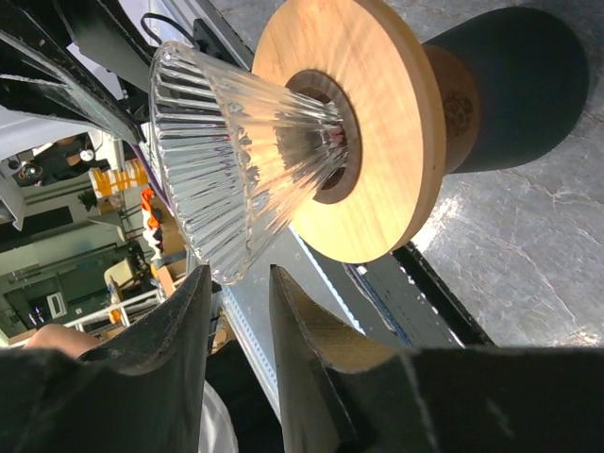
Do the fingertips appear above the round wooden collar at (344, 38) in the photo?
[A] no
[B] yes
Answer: A
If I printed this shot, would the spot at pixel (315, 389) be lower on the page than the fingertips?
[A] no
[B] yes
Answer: B
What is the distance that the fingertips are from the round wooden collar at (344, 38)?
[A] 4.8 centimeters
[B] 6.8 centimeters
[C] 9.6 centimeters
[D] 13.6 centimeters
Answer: C
